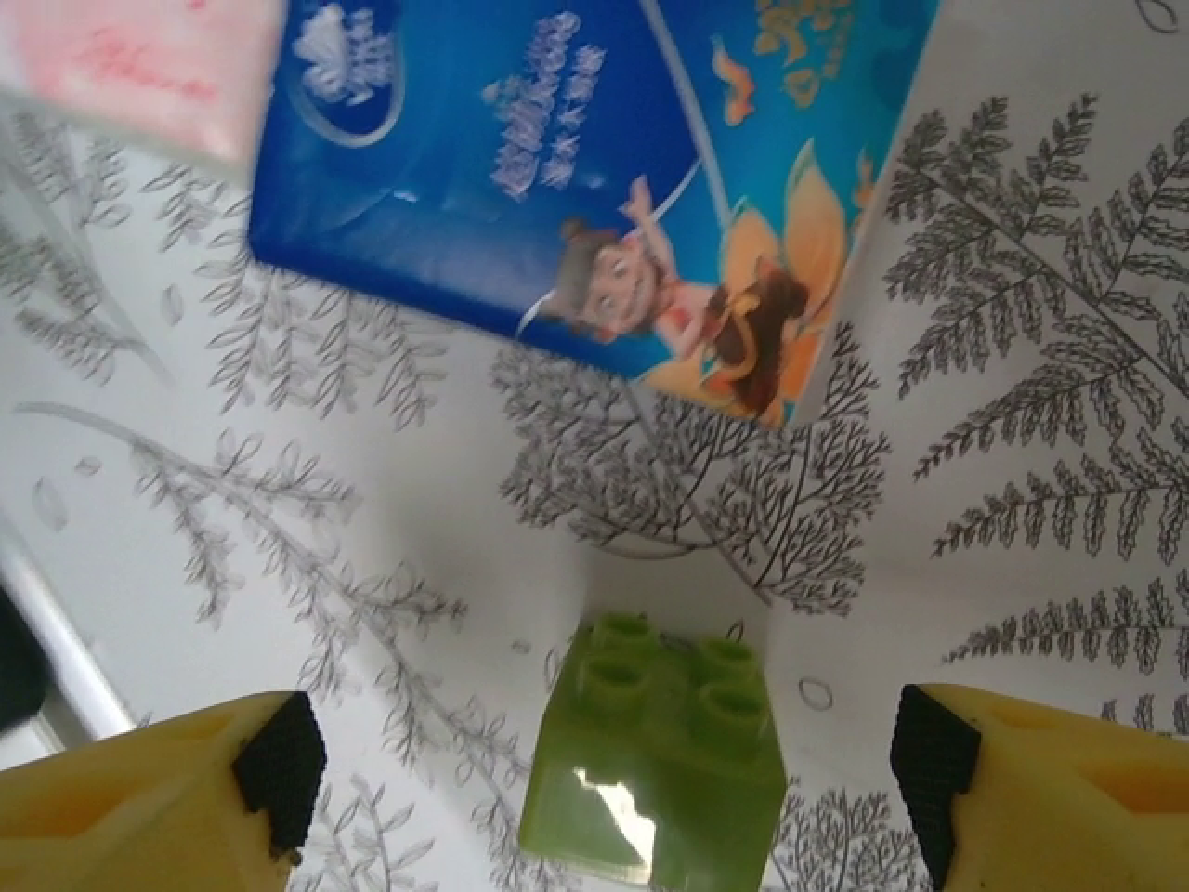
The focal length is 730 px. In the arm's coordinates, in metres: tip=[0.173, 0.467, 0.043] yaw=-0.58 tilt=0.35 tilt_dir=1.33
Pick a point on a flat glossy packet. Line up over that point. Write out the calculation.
Flat glossy packet: at (595, 186)
Spot straight below the gripper: (609, 721)
Gap right in the image ~ 0.000 m
Gap up in the image ~ 0.066 m
Image right, in the arm's axes = (cos(yaw), sin(yaw)) = (cos(-0.58), sin(-0.58)) = (0.836, -0.548)
Image up, in the arm's axes = (-sin(yaw), cos(yaw)) = (0.548, 0.836)
Move = gap right * image right + gap up * image up = 0.000 * (0.836, -0.548) + 0.066 * (0.548, 0.836) = (0.036, 0.055) m
Goal = tip + move = (0.173, 0.467) + (0.036, 0.055) = (0.209, 0.522) m
Distance to move = sqrt(0.036**2 + 0.055**2) = 0.066 m
Lined up before the move (within 0.02 m)? 0.066 >= 0.02, so no
